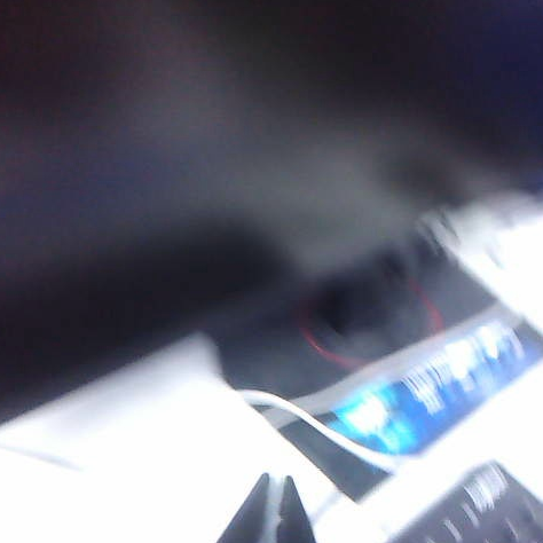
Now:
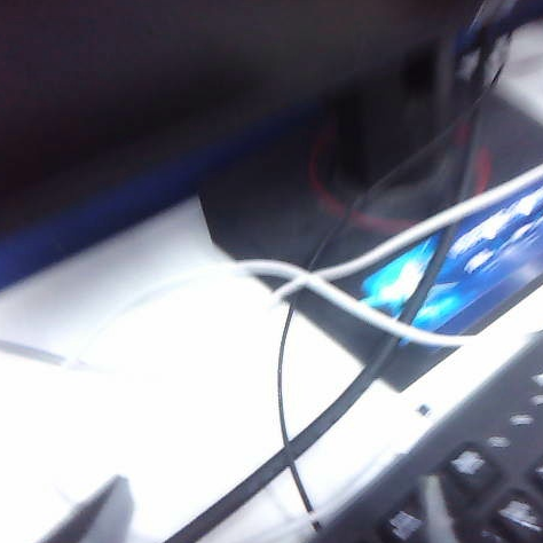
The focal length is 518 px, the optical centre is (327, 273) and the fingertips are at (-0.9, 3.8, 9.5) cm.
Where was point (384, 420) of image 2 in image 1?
[351, 529]
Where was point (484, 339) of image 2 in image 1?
[424, 460]
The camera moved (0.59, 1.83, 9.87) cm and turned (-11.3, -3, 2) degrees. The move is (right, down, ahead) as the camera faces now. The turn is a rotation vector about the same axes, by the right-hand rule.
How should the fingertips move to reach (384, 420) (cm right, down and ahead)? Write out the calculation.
In image 1: (351, 529)
Lens distortion: small, but the shift is too small to rely on once the turn is undone
Estimated depth ≈ 25.7 cm
Right of the camera = (x - centre x) · depth / focal length = (384 - 327) · 25.7 / 518 = 2.8 cm
Down from the camera = (y - centre y) · depth / focal length = (420 - 273) · 25.7 / 518 = 7.3 cm
Offset = (right, down, depth) - fingertips = (2.8, 7.3, 25.7) - (-0.9, 3.8, 9.5) = (3.7, 3.5, 16.2) cm
Would the fingertips close on that exact spot? no
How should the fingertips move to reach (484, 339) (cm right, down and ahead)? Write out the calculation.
In image 1: (424, 460)
Lens distortion: small
Without the rotation = (424, 460) rotated by (11.3, 3, -2) degrees = (452, 349)
Shift in x = 452 - 484 = -32 px
Pixels from centre = 452 - 327 = 125 px
Depth = (focal length · move right - pixels from centre · move ahead) / shift = (518 · 0.59 - 125 · 9.87) / (-32) = (305.62 - 1233.75) / (-32) = -928.13 / (-32) = 29.0 cm
Right of the camera = (x - centre x) · depth / focal length = (484 - 327) · 29.0 / 518 = 8.8 cm
Down from the camera = (y - centre y) · depth / focal length = (339 - 273) · 29.0 / 518 = 3.7 cm
Offset = (right, down, depth) - fingertips = (8.8, 3.7, 29.0) - (-0.9, 3.8, 9.5) = (9.7, -0.1, 19.5) cm
Would the fingertips close on that exact spot? no
